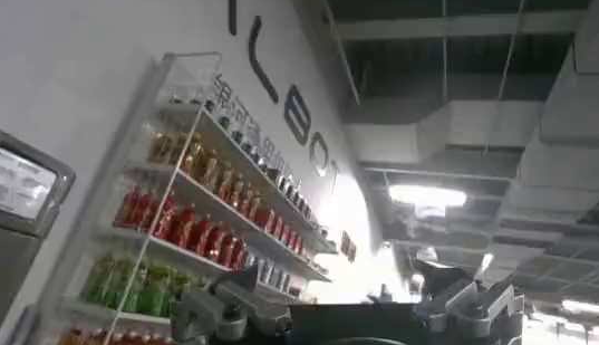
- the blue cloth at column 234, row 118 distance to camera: can't see any blue cloth
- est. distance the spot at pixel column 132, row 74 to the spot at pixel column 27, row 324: 1.1 metres
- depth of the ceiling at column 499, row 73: 4.4 metres
